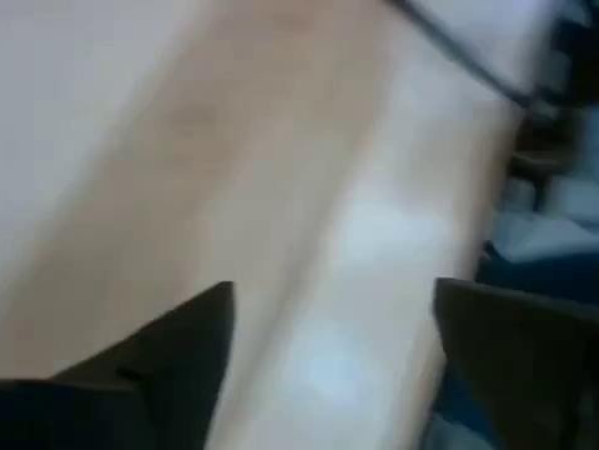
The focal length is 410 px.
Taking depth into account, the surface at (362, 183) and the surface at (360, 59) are 6.8 cm apart.
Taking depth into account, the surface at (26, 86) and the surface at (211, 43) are 6.9 cm apart.
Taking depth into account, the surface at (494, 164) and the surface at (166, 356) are 32.6 cm apart.
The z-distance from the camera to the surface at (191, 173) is 15.6 cm.
